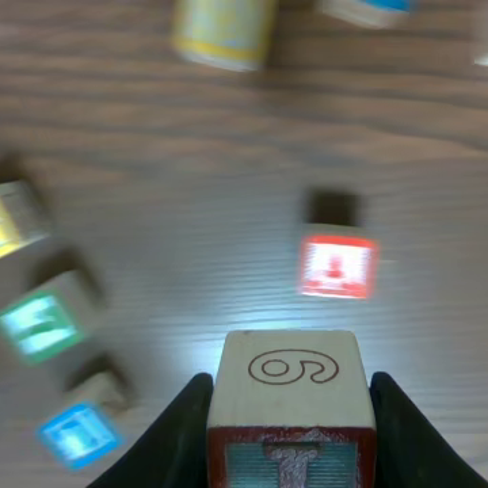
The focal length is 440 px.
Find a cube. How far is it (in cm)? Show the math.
Location: (289, 419)
Edges: (210, 409), (372, 409)
Size in the image = 372 − 210 = 162 px
Physical size ≈ 2.9 cm
Distance = focal length × physical size ÷ size in the image = 440 × 2.9 ÷ 162 = 7.9 cm
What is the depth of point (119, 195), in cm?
22.4
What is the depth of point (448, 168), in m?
0.228
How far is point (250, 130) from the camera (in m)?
0.220
